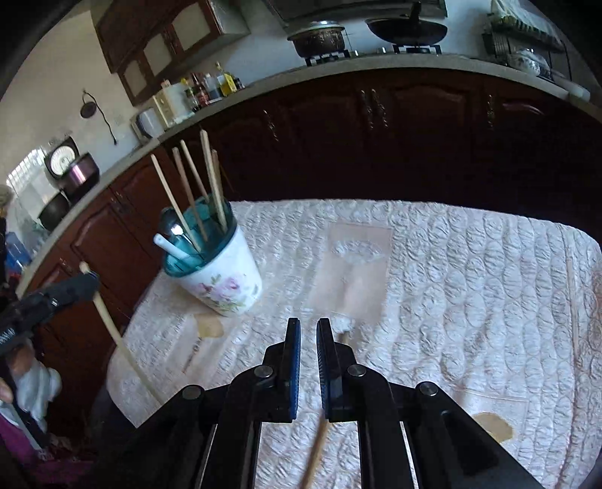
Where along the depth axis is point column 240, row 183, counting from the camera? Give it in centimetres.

111.9 cm or so.

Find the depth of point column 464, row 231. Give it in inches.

Somewhere near 9.8 in.

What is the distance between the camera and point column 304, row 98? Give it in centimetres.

Close to 67.8 cm.

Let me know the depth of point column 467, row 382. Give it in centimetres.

Roughly 17.2 cm from the viewpoint.

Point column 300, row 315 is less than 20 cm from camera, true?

no

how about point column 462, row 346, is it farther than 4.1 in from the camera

yes

